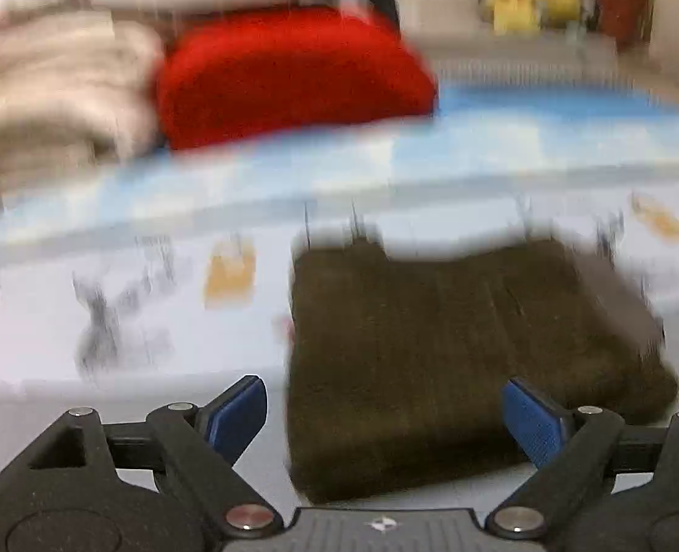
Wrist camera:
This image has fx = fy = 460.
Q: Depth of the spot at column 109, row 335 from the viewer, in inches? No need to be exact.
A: 19 in
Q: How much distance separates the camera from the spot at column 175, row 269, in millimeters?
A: 564 mm
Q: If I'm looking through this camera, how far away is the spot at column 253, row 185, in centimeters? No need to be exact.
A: 74 cm
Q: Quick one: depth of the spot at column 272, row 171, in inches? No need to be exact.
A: 30 in
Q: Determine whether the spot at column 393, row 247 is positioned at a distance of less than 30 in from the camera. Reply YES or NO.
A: YES
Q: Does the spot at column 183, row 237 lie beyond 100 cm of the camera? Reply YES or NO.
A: NO
